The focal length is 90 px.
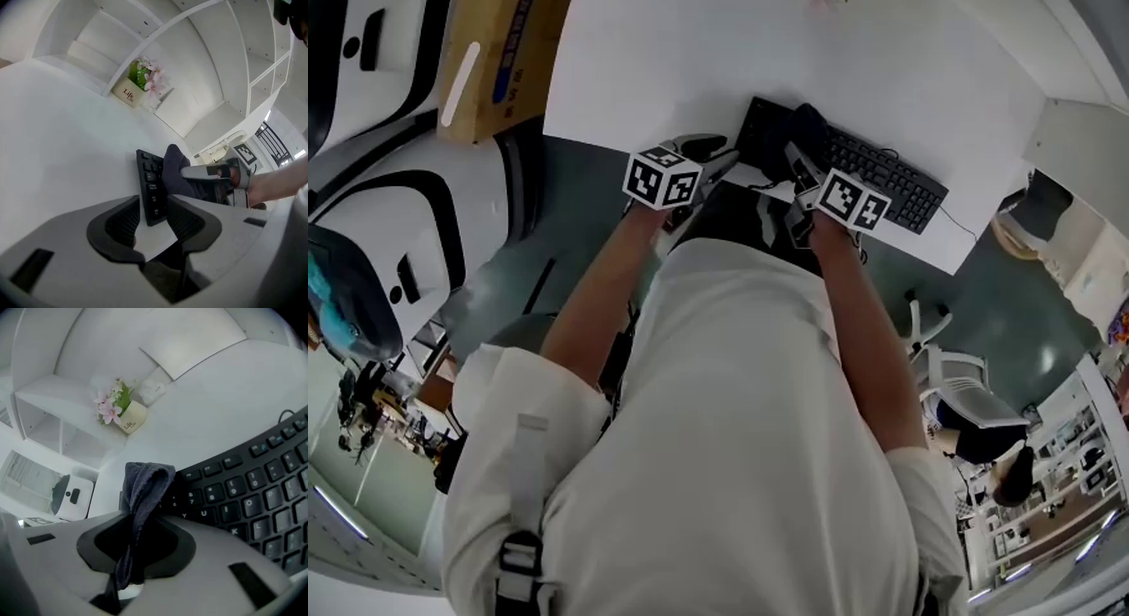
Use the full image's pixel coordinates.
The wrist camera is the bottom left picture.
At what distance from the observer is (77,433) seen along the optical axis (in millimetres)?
429

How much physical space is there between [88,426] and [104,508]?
11.19 inches

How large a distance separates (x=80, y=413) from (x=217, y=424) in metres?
0.393

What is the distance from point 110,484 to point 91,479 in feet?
3.783

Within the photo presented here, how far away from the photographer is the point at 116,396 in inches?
8.71

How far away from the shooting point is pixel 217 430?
0.119 metres

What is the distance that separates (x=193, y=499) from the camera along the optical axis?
0.084 meters

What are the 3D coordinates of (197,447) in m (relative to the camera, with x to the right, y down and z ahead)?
(0.066, -0.022, 0.132)

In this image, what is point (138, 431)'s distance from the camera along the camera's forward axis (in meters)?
0.320

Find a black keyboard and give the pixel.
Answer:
(272, 488)

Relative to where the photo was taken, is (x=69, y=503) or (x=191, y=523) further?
(x=69, y=503)

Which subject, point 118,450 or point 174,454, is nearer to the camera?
point 174,454

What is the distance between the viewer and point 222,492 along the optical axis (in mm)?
70

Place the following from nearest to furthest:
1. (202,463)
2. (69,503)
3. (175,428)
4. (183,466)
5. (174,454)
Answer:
(202,463), (183,466), (174,454), (175,428), (69,503)

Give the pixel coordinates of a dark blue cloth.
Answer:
(146,479)

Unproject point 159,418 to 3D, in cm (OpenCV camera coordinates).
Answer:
(1.8, -12.1, 24.6)

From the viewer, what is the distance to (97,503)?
31.4 centimetres

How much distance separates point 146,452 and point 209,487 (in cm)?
16.3

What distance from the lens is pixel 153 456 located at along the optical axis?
19.5cm
